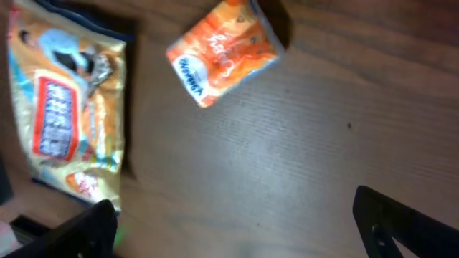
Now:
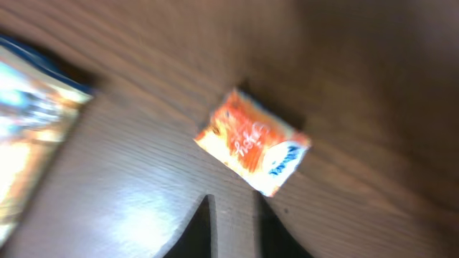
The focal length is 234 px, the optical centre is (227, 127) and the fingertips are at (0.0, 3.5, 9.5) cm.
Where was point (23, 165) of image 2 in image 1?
[105, 111]
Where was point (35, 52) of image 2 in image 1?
[80, 12]
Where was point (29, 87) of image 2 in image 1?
[82, 47]
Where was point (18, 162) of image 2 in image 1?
[100, 109]
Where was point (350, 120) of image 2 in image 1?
out of view
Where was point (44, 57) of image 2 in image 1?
[85, 14]
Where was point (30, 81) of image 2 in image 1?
[80, 41]
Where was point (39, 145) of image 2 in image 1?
[108, 94]
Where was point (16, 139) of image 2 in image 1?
[90, 93]
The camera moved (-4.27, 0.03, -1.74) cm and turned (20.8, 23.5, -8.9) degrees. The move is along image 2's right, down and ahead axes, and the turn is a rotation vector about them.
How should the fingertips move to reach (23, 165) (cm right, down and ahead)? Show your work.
Same point in image 1: (105, 111)
Lens distortion: small
Corrected for the turn = (105, 111) rotated by (-20.8, -23.5, 8.9) degrees = (-72, 173)
Shift in x = -72 - 23 = -95 px
Pixels from centre = -72 - 227 = -299 px
Depth = (focal length * move right - pixels from centre * move ahead) / shift = (234 * (-4.27) - (-299) * (-1.74)) / (-95) = (-999.18 - 520.26) / (-95) = -1519.44 / (-95) = 16.0 cm
Right of the camera ~ -14.2 cm
Down from the camera ~ 2.6 cm
Offset = (right, down, depth) - fingertips = (-14.2, 2.6, 16.0) - (0.0, 3.5, 9.5) = (-14.2, -0.9, 6.5) cm
Between the fingers? no
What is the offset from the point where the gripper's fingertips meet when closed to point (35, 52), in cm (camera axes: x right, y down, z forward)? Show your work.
Same point in image 1: (80, 12)
Lens distortion: small
Corrected for the turn = (80, 12) rotated by (-20.8, -23.5, 8.9) degrees = (-47, 46)
Shift in x = -47 - 35 = -82 px
Pixels from centre = -47 - 227 = -274 px
Depth = (focal length * move right - pixels from centre * move ahead) / shift = (234 * (-4.27) - (-274) * (-1.74)) / (-82) = (-999.18 - 476.76) / (-82) = -1475.94 / (-82) = 18.0 cm
Right of the camera ~ -15.0 cm
Down from the camera ~ -5.9 cm
Offset = (right, down, depth) - fingertips = (-15.0, -5.9, 18.0) - (0.0, 3.5, 9.5) = (-15.0, -9.4, 8.5) cm
Between the fingers? no
